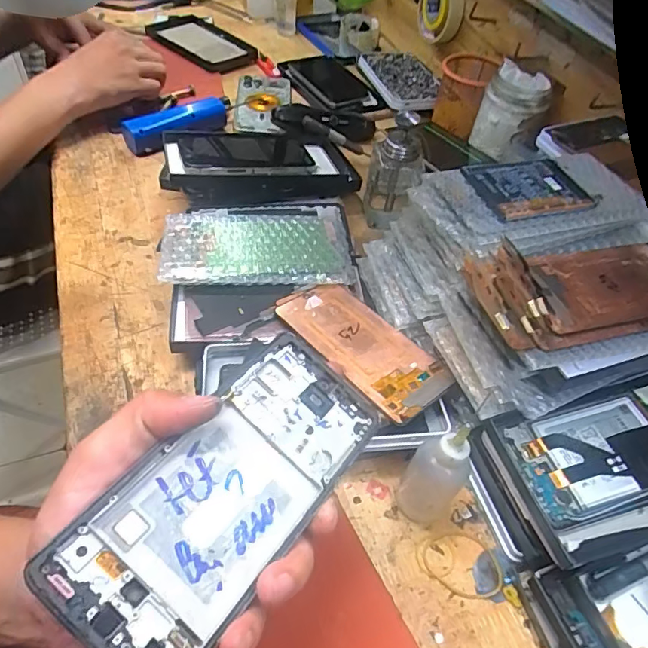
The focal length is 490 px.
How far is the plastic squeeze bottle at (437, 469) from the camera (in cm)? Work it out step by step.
Opposite edges: (464, 426), (410, 520)
Real size ≈ 7.3 cm
Size in the image = √((464 − 410)² + (520 − 426)²) = 108 px
Distance = focal length × real size / size in the image = 490 × 7.3 / 108 = 33.1 cm
